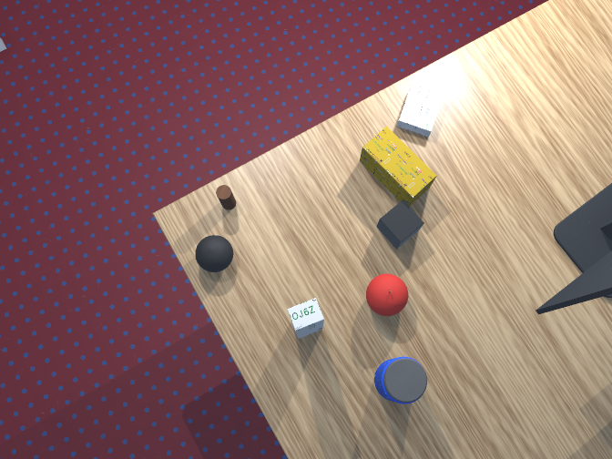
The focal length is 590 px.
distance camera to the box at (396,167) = 1056 mm
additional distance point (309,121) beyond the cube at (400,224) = 766 mm
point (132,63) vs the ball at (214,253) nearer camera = the ball at (214,253)
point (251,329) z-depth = 1060 mm
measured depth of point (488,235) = 1097 mm
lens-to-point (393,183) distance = 1069 mm
